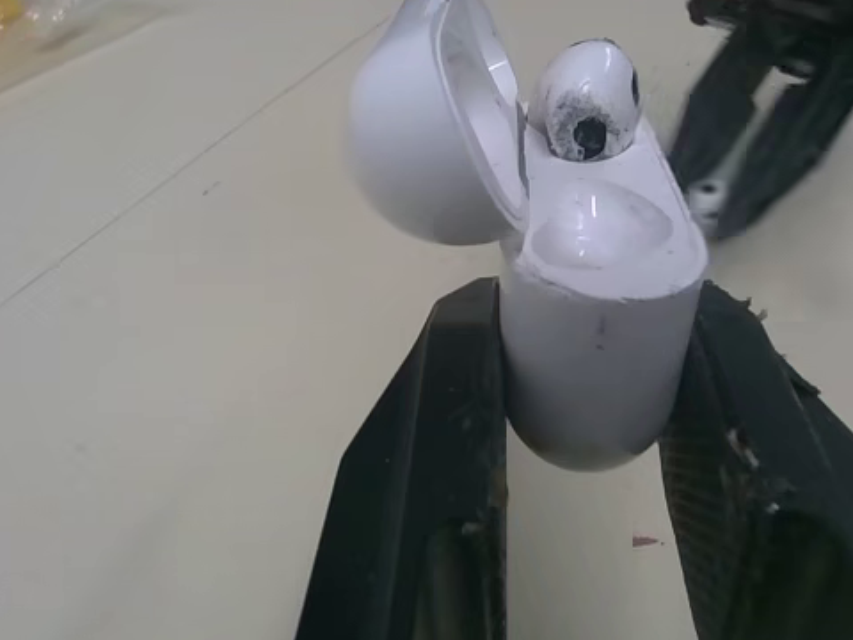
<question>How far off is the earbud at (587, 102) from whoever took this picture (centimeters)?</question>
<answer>7.7 centimeters</answer>
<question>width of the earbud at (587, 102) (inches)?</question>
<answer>0.5 inches</answer>
